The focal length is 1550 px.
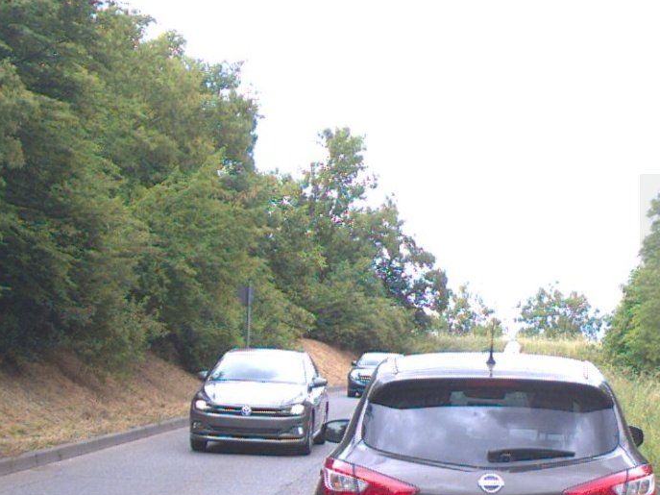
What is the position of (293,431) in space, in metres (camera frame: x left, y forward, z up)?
(0.52, 22.71, -2.54)

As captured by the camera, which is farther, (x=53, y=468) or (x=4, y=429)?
(x=4, y=429)

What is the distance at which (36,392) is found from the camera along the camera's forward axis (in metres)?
27.6

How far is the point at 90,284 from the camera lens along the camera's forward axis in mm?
31263

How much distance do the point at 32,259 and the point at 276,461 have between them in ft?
23.2

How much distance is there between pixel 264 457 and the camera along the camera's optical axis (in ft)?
71.4

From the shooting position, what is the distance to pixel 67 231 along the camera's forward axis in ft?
98.0

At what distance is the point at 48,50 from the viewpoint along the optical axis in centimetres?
2711

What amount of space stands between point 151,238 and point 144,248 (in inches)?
9.8

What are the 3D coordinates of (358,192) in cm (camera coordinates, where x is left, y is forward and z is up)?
(-149, 8014, 267)

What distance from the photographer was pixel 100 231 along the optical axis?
2843 cm

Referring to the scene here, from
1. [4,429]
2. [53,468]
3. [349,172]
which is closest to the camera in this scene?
[53,468]

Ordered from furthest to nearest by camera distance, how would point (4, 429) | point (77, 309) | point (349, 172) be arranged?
1. point (349, 172)
2. point (77, 309)
3. point (4, 429)

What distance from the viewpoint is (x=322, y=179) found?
7798cm

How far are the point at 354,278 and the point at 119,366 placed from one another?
43.9 metres

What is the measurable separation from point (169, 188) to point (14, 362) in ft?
29.2

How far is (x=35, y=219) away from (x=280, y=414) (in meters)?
8.84

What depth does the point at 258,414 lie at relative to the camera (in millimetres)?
22542

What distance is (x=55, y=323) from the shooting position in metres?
30.8

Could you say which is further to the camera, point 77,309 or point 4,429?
point 77,309

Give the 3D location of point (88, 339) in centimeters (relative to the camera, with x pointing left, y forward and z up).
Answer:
(464, 3096, -172)

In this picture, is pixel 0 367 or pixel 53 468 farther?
pixel 0 367

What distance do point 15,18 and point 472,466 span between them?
19841 mm
